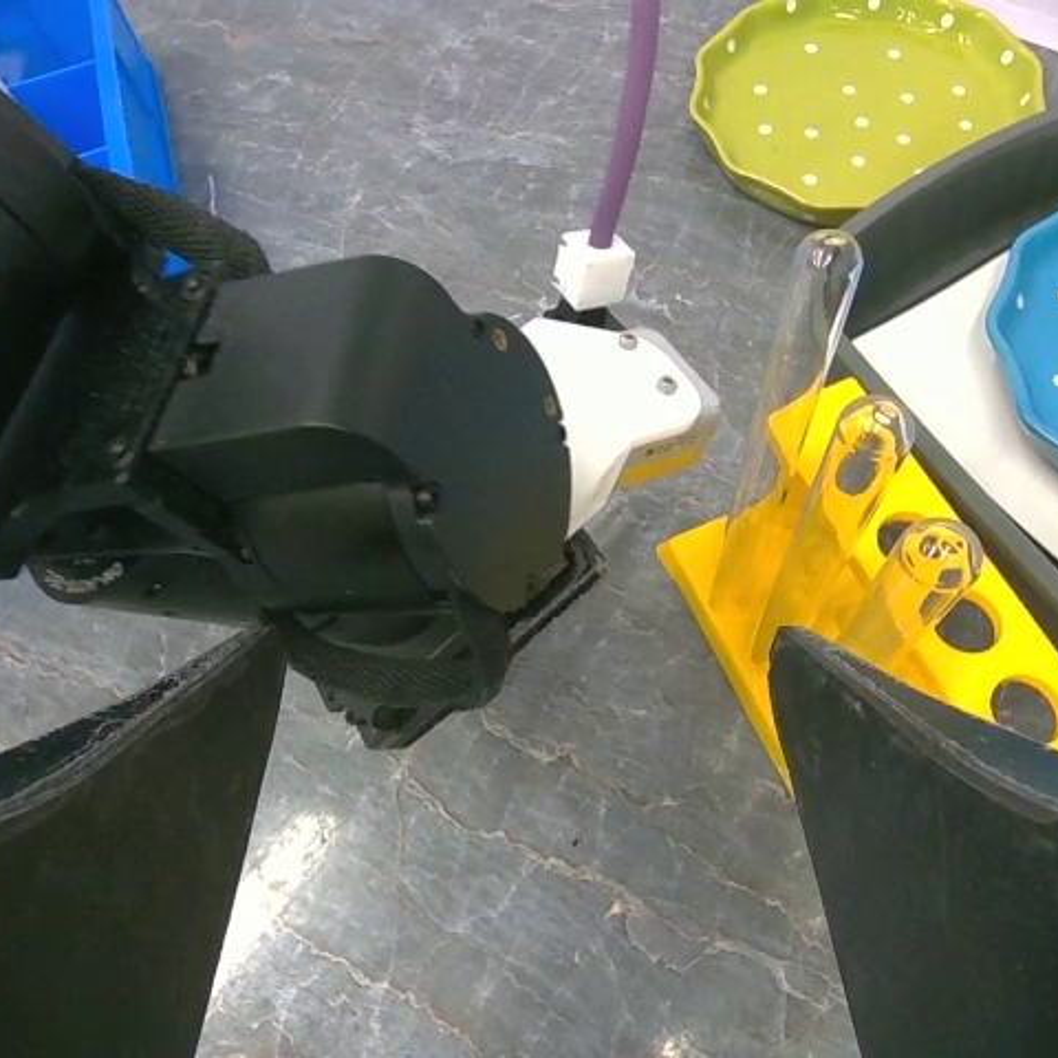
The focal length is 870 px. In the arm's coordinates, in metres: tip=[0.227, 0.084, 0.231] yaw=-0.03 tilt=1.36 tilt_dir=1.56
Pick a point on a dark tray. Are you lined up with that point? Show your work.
Dark tray: at (981, 177)
Where the gripper would land if it went straight down: (580, 842)
Gap right in the picture ≈ 0.203 m
Gap up in the picture ≈ 0.287 m
Picture right, in the arm's axes = (cos(yaw), sin(yaw)) = (cos(-0.03), sin(-0.03)) = (1.000, -0.030)
Picture up, in the arm's axes = (-sin(yaw), cos(yaw)) = (0.030, 1.000)
Move = gap right * picture right + gap up * picture up = 0.203 * (1.000, -0.030) + 0.287 * (0.030, 1.000) = (0.212, 0.281) m
Target = tip + move = (0.227, 0.084) + (0.212, 0.281) = (0.439, 0.365) m
Distance to move = sqrt(0.212^2 + 0.281^2) = 0.352 m
Lined up (within 0.02 m)? 0.352 >= 0.02, so no
